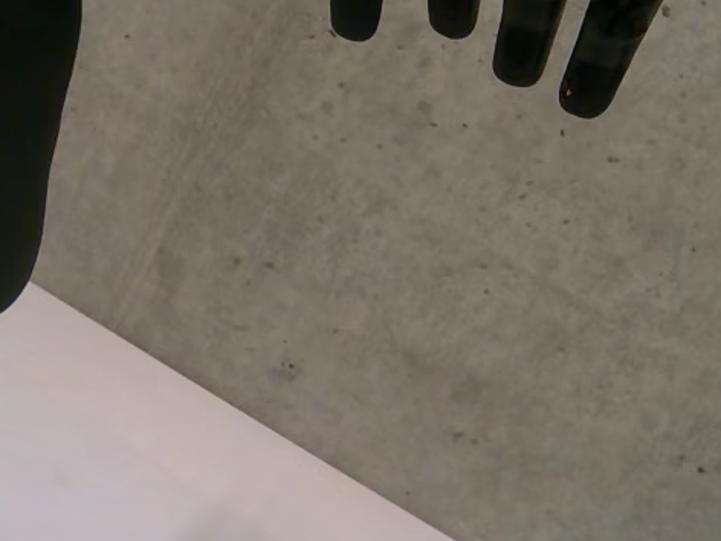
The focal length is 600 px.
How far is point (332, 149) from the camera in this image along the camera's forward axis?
655 mm

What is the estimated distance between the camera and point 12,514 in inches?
15.93

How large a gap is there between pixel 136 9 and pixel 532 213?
0.496 meters

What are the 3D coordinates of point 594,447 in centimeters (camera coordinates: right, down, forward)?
(25.2, 18.9, 66.3)

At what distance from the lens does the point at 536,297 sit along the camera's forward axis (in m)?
0.650

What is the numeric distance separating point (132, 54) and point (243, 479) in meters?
0.482

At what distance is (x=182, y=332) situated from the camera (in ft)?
2.314

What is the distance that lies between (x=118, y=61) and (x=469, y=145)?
0.411m

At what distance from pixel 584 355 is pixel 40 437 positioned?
0.529 m

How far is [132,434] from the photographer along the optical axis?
0.556m

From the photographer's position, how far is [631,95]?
611mm

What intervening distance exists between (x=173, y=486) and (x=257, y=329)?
0.216 metres

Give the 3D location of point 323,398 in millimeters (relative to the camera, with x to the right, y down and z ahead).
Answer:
(-43, 145, 694)

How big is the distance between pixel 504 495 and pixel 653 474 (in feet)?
0.515

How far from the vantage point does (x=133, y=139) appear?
68.3 cm

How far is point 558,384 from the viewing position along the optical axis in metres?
0.659

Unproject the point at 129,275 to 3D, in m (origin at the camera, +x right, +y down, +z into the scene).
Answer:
(-0.275, 0.006, 0.705)

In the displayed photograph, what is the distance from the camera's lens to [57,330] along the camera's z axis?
0.650 metres
